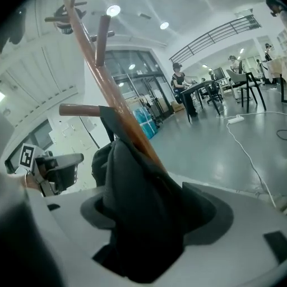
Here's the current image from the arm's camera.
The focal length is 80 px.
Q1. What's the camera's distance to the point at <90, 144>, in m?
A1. I'd say 1.999 metres.

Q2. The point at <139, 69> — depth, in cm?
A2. About 355.1 centimetres from the camera.

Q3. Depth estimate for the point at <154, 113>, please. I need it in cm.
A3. It's roughly 382.5 centimetres from the lens.

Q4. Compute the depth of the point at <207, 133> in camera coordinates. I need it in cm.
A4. The point at <207, 133> sits about 101.7 centimetres away.

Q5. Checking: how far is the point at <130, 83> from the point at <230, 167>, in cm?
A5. It comes to 420.0 centimetres.

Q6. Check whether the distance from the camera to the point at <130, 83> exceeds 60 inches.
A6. yep

